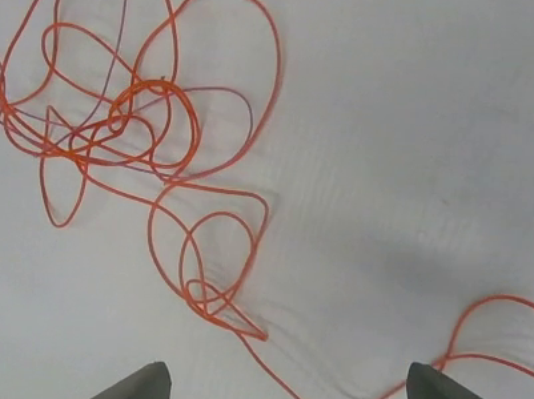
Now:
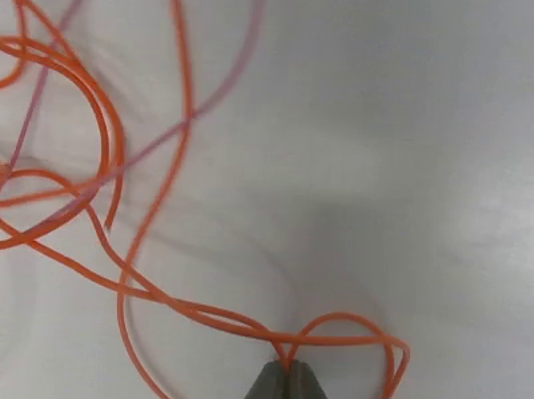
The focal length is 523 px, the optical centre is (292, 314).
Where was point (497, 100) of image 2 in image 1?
[470, 116]
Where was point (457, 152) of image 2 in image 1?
[446, 143]
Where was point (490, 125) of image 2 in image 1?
[465, 129]
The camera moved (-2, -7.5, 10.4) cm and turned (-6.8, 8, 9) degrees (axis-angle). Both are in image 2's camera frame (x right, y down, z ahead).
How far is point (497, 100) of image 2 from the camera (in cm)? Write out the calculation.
In image 1: (470, 116)
Lens distortion: small
Without the rotation = (470, 116) rotated by (6.8, -8, -9) degrees = (361, 29)
Disparity in x = 361 - 497 = -136 px
Pixels from centre = 361 - 292 = 69 px
Depth = (focal length * move right - pixels from centre * move ahead) / disparity = (523 * (-2) - 69 * 10.4) / (-136) = (-1046 - 717.6) / (-136) = -1763.6 / (-136) = 13.0 cm
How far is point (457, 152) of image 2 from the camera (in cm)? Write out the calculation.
In image 1: (446, 143)
Lens distortion: small
Without the rotation = (446, 143) rotated by (6.8, -8, -9) degrees = (341, 60)
Disparity in x = 341 - 457 = -116 px
Pixels from centre = 341 - 292 = 49 px
Depth = (focal length * move right - pixels from centre * move ahead) / disparity = (523 * (-2) - 49 * 10.4) / (-116) = (-1046 - 509.6) / (-116) = -1555.6 / (-116) = 13.4 cm
